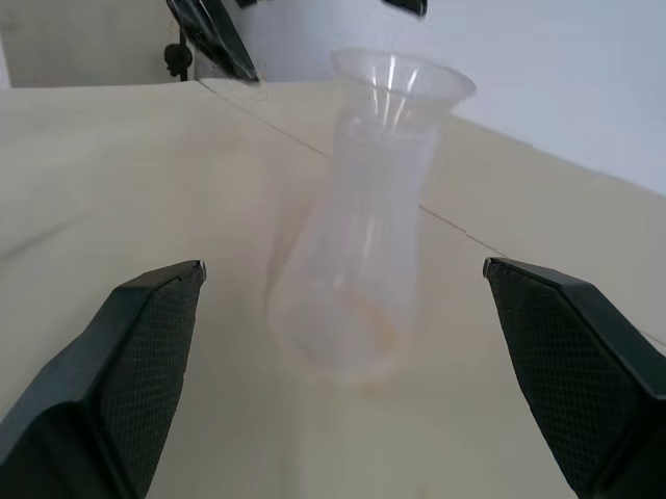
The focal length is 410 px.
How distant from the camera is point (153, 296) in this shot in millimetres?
71

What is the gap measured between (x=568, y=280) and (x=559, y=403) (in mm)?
22

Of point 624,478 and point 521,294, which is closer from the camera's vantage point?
point 624,478

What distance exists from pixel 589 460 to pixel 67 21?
116.5 cm

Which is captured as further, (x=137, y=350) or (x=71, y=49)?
(x=71, y=49)

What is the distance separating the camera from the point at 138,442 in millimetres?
65

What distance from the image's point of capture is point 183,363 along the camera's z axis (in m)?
0.09

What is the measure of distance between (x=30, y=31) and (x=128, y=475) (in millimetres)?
1130

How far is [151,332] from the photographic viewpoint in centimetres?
6.9

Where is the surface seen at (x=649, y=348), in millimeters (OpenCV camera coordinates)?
(48, 15, 61)

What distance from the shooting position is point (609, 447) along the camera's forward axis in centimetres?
6.0

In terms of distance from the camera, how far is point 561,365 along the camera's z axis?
7.0 cm

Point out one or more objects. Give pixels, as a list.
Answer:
- cup [401,78]

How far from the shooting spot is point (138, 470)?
0.07m

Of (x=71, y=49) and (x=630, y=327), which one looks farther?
(x=71, y=49)

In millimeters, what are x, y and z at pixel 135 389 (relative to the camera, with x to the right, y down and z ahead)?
(-30, 22, 64)

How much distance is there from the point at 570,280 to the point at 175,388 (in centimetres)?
7.7

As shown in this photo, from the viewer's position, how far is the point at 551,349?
0.07 meters
